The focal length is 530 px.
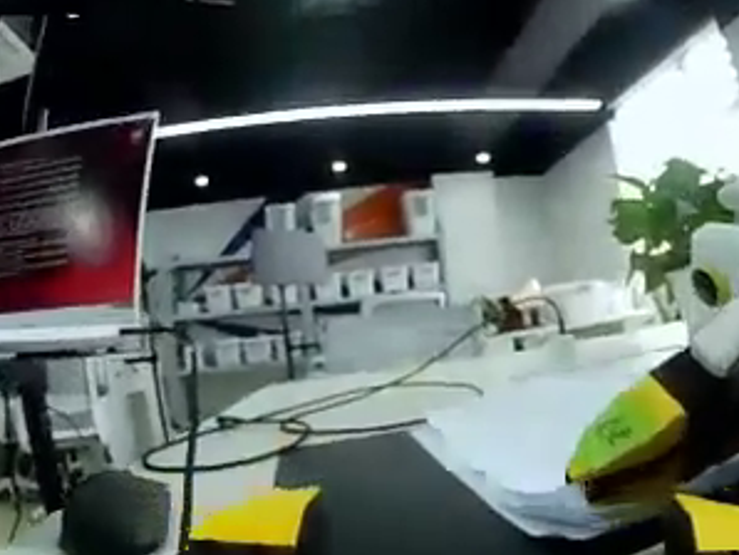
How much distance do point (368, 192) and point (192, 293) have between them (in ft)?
7.431

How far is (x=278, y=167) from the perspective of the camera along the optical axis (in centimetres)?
564.6

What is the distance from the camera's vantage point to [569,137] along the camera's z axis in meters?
4.984

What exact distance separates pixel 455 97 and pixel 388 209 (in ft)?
5.171

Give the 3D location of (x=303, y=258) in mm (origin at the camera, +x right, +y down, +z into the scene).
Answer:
(-484, -132, 3826)

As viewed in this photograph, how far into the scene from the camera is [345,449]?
0.417 m

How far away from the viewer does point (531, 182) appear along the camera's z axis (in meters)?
5.447

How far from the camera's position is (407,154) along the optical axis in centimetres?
550.2

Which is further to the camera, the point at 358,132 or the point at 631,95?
the point at 358,132

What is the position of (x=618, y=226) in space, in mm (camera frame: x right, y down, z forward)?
(438, -91, 851)

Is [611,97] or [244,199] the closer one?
[611,97]

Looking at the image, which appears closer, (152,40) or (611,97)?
(152,40)

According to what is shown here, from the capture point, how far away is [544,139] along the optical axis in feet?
16.721

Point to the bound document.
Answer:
(524, 427)

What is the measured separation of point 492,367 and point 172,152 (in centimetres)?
498.2

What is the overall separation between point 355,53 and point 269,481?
3.724 meters

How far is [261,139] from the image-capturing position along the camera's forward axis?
5.061 metres

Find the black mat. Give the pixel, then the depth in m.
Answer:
[400, 526], 0.225 m

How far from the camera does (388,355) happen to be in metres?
1.587

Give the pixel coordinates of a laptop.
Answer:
(35, 229)
